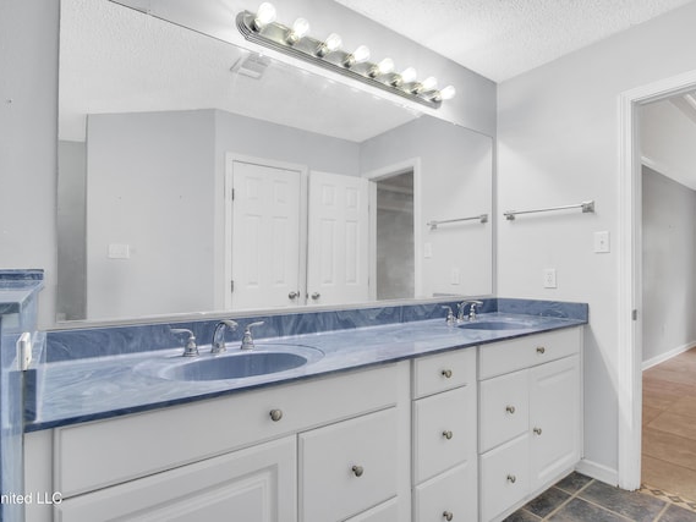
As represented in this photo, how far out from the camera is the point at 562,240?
2.17m

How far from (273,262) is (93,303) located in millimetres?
645

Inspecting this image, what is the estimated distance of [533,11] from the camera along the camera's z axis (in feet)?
5.94

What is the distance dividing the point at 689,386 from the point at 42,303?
4.75 metres

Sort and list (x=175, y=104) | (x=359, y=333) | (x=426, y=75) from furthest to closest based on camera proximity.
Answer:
(x=426, y=75) > (x=359, y=333) > (x=175, y=104)

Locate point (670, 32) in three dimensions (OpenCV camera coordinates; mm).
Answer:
(1469, -1040, 1808)

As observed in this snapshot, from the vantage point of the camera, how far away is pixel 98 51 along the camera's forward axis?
1261 mm

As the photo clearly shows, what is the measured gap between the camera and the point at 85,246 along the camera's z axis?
1.25 meters

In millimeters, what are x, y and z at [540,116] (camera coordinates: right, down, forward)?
(1106, -831, 2287)

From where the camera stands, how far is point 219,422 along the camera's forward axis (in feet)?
3.05

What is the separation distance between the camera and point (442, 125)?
222 centimetres

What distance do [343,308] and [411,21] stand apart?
1388 mm

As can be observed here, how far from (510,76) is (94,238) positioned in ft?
7.75

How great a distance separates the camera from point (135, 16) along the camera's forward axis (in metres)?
1.30

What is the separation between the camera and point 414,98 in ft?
6.71

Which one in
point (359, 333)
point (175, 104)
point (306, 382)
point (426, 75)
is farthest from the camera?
point (426, 75)

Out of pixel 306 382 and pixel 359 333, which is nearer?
pixel 306 382

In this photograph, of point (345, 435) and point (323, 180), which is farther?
point (323, 180)

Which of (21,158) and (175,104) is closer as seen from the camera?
(21,158)

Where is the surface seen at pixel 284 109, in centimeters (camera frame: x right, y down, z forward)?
(-27, -64, 167)

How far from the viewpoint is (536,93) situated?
7.56 feet

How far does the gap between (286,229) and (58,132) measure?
0.83 metres

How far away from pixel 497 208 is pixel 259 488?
82.3 inches
